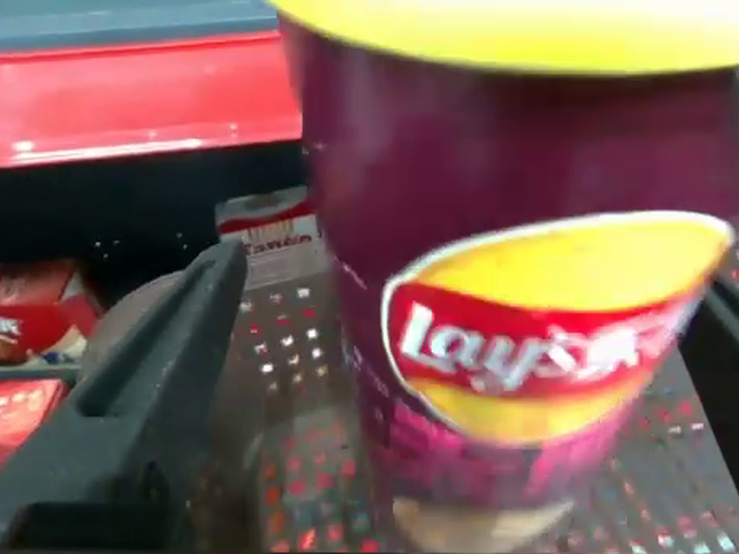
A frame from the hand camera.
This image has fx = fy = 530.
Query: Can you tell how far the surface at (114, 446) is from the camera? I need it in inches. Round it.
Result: around 3 inches
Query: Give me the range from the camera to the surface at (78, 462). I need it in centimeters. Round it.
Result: around 7 centimeters
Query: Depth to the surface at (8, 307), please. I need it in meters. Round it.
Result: around 0.51 meters
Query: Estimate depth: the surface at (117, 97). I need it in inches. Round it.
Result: around 8 inches
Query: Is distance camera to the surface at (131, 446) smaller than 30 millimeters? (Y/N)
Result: N
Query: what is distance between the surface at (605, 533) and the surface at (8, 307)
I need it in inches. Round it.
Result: around 20 inches
